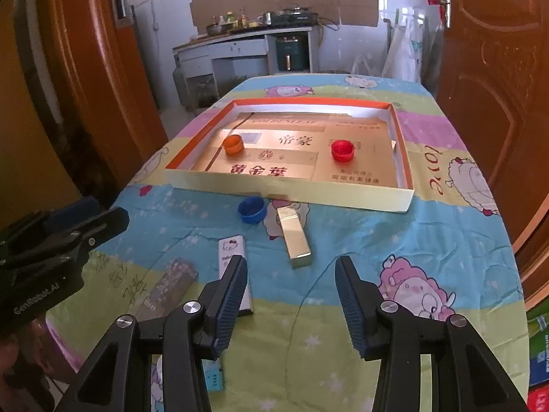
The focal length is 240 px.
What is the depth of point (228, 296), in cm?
8.6
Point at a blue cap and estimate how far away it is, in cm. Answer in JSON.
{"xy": [252, 210], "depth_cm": 25.3}
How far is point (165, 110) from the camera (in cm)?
250.8
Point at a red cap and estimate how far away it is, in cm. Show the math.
Position in the image: (342, 150)
Edges: (330, 151), (354, 151)
Size in the image = 354 - 330 = 24 px
Physical size ≈ 3.2 cm
Distance from the camera = focal length · physical size / size in the image = 240 · 3.2 / 24 = 32.0 cm
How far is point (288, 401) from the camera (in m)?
0.12
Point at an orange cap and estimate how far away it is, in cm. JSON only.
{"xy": [233, 144], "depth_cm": 33.0}
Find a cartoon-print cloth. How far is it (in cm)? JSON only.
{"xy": [432, 244], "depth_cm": 20.1}
